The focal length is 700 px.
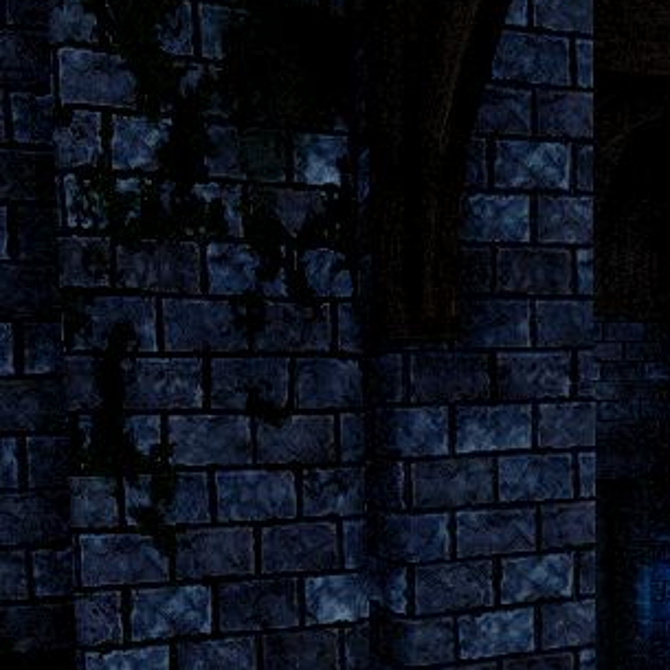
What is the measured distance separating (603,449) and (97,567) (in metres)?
5.73

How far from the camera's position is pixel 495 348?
2.63 meters

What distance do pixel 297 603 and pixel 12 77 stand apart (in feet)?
6.57

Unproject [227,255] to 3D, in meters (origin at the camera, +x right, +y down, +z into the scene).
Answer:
(-0.36, -0.24, 2.32)

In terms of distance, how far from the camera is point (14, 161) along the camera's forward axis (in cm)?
239

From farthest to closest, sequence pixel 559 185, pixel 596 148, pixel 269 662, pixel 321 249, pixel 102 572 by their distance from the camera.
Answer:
pixel 596 148, pixel 559 185, pixel 321 249, pixel 269 662, pixel 102 572

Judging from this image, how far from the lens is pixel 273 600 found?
2.22 meters

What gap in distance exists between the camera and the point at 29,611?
7.18 ft

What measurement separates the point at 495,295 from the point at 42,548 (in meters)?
1.83

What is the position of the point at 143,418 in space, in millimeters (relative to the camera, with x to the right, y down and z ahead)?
(-605, 268, 2149)

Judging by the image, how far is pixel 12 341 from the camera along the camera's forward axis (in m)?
2.30

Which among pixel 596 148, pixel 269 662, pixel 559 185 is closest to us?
pixel 269 662

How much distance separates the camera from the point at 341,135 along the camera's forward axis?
8.26 feet

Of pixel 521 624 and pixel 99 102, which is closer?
pixel 99 102

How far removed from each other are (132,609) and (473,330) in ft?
4.96

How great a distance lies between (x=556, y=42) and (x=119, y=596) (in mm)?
2463

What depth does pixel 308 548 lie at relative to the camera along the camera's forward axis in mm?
2284

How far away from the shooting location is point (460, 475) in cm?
252

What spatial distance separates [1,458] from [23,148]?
41.3 inches

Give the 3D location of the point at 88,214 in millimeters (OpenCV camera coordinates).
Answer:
(-761, -357, 2177)

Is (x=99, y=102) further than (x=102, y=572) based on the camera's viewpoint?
Yes

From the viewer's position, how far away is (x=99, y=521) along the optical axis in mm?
2052

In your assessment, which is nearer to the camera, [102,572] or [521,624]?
[102,572]
